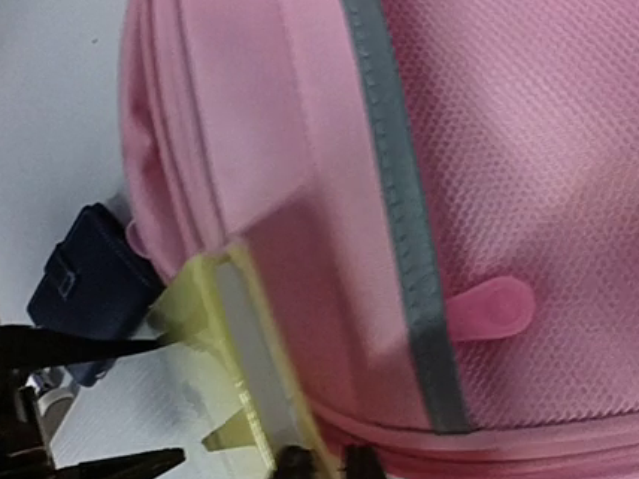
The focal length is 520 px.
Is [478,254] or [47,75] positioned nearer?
[478,254]

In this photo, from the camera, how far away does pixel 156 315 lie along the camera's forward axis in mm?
289

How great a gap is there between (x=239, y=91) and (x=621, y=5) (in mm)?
100

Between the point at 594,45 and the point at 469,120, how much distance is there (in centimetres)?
3.5

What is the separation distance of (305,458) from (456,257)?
0.191 ft

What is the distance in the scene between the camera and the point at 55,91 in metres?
0.348

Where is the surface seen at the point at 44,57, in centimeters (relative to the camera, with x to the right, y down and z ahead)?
(-22.3, -14.3, 35.6)

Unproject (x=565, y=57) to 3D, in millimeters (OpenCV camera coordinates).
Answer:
(55, -41, 102)

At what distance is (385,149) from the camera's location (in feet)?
0.393

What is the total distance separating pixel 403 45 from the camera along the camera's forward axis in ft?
0.382

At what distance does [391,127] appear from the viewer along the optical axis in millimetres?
119

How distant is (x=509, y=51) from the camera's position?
4.24 inches

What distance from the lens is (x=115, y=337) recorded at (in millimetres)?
302

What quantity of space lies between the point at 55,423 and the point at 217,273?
336 mm

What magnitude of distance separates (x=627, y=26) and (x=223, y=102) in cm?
10.5

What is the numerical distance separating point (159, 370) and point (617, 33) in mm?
305

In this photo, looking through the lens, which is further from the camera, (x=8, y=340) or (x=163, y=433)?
(x=163, y=433)

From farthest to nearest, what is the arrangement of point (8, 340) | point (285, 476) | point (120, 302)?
1. point (120, 302)
2. point (8, 340)
3. point (285, 476)

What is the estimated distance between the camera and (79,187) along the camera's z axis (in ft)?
1.102

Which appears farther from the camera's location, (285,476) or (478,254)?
(478,254)

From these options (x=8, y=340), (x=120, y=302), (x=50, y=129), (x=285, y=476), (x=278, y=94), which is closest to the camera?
(x=285, y=476)

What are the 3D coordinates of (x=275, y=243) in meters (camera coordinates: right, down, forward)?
(-0.012, 0.001, 0.137)

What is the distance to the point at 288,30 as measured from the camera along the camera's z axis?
0.413ft
